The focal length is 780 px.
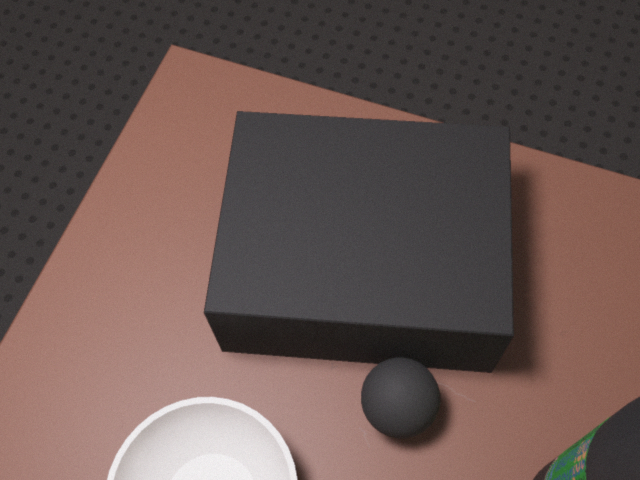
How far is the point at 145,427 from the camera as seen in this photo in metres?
0.40

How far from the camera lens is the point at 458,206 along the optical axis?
0.42 meters

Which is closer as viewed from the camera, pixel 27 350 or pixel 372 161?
pixel 372 161

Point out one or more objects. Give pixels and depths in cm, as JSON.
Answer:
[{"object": "box", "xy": [365, 241], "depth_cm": 40.9}]

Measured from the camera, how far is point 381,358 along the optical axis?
438 mm

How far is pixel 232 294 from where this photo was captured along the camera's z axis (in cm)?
39.9

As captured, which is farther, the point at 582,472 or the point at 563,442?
the point at 563,442

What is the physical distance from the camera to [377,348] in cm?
42.2

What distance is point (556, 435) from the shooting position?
42.8cm

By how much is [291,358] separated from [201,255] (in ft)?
0.29

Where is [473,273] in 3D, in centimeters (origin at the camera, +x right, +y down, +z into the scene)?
(7.9, 1.7, 40.0)

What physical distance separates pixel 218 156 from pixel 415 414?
0.22 meters

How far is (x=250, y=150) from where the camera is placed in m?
0.44

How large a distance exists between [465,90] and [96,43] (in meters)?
0.63

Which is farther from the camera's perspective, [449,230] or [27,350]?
[27,350]

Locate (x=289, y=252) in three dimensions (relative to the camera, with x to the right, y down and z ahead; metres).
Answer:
(-0.016, 0.007, 0.408)

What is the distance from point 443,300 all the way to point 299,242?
81mm

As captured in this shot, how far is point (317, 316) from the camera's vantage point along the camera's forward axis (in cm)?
39.2
